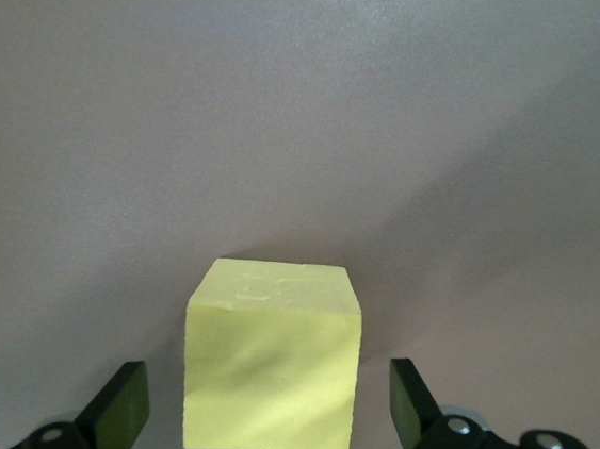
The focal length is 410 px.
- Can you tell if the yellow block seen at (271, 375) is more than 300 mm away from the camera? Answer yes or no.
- no
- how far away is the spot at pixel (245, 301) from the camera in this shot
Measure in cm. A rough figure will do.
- 15 cm or so.
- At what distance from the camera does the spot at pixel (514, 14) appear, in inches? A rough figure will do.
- It's about 7 in away.
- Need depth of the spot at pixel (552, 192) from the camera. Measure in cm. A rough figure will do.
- It's about 20 cm away.
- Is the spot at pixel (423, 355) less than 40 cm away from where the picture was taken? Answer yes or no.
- yes
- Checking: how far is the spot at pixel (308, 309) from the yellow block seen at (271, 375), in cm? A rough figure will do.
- Roughly 3 cm.
